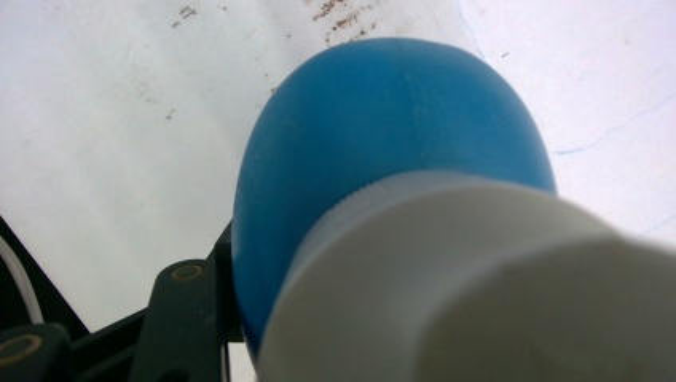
Distance from point x=482, y=51 to point x=560, y=40?
A) 88 millimetres B) 26 millimetres C) 48 millimetres D) 163 millimetres

C) 48 millimetres

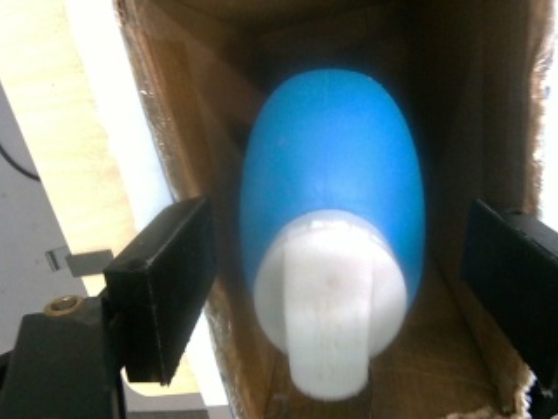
Distance from the blue bottle located at x=328, y=175 to the white cap located at x=328, y=318?
A) 36 millimetres B) 60 millimetres

A) 36 millimetres

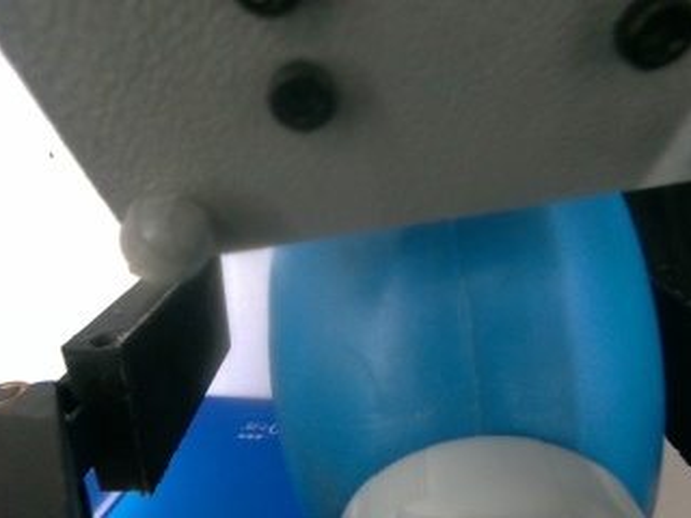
Distance from the white cap located at x=489, y=480 to point x=132, y=419?
A) 90 millimetres B) 52 millimetres C) 156 millimetres

B) 52 millimetres

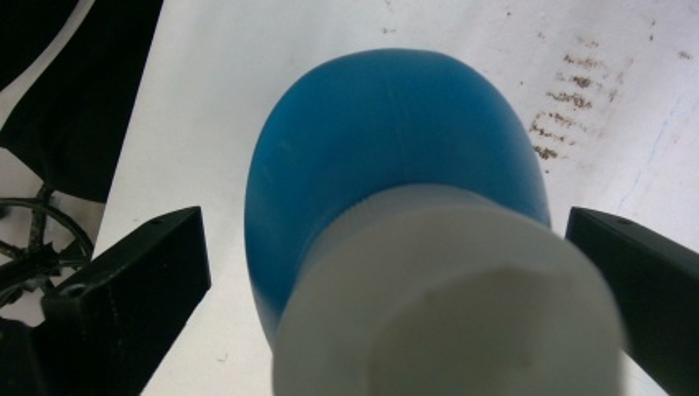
Distance from point x=647, y=159 to point x=152, y=58?
A) 62 millimetres B) 137 millimetres C) 301 millimetres D) 662 millimetres

C) 301 millimetres

